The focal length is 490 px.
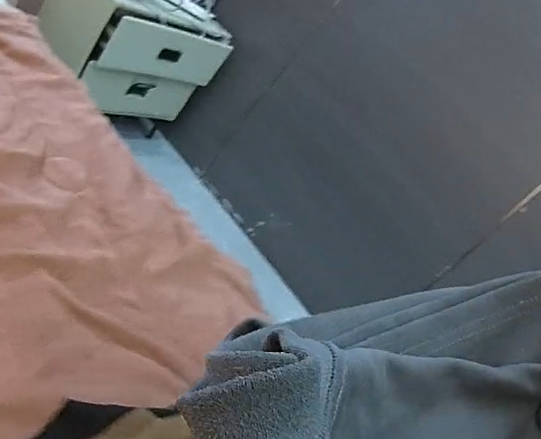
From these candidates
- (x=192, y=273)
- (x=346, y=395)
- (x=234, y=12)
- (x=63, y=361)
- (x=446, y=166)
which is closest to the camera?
(x=346, y=395)

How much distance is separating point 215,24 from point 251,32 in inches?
4.18

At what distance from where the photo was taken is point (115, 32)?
107.2 cm

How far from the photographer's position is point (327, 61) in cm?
125.9

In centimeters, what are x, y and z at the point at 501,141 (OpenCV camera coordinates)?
(51.8, -21.0, 103.2)

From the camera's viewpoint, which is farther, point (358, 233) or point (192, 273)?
point (358, 233)

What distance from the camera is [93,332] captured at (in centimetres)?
30.5

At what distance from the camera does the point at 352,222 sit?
125.0 cm

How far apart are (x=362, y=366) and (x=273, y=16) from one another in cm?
134.9

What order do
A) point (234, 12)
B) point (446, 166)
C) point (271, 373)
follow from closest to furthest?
point (271, 373)
point (446, 166)
point (234, 12)

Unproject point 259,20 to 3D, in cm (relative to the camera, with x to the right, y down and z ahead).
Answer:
(-3.1, -59.6, 135.6)

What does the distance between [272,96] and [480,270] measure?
2.349 ft

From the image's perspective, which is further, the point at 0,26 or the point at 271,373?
the point at 0,26

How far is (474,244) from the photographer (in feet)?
3.542

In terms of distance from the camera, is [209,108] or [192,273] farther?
[209,108]

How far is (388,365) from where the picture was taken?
5.96 inches

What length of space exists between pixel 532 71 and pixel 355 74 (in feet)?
1.443

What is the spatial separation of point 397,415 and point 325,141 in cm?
117.0

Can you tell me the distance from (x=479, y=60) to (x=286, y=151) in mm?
569

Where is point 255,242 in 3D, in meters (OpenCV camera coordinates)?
(-0.043, 0.066, 1.411)

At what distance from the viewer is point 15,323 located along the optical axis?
0.885ft

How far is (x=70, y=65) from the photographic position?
1.126 m

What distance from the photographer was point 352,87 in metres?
1.228
